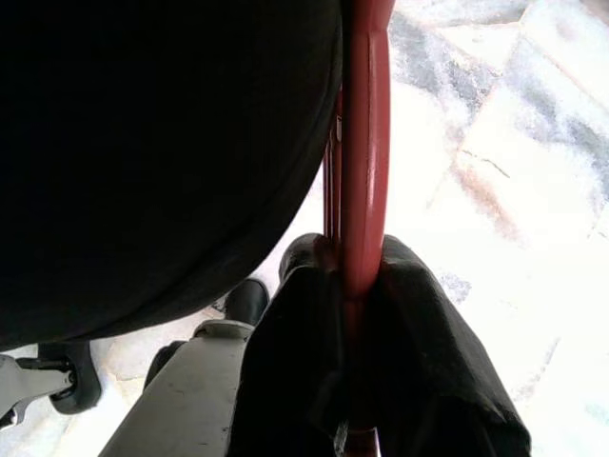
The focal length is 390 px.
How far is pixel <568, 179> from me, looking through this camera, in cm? It's 68.7 centimeters away.
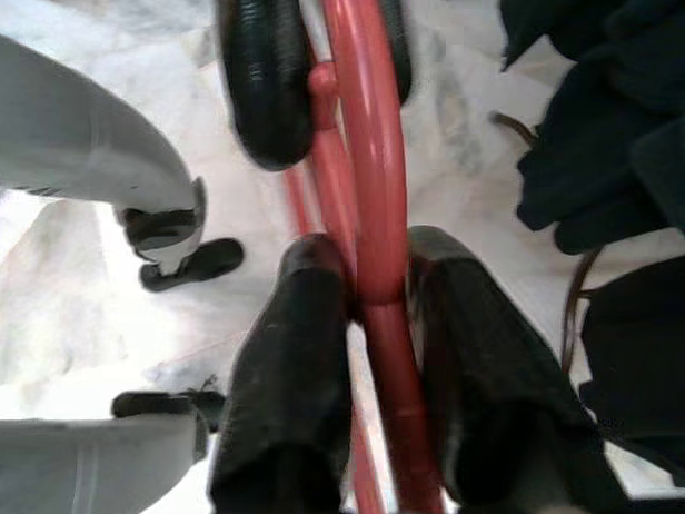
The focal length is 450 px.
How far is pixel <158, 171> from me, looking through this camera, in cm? It's 38.8 centimeters away.
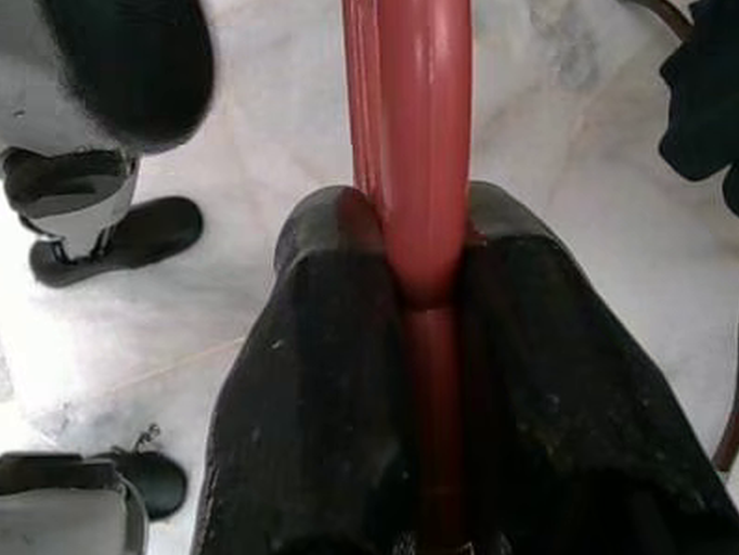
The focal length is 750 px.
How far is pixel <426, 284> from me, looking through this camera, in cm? It's 7.3 centimeters away.
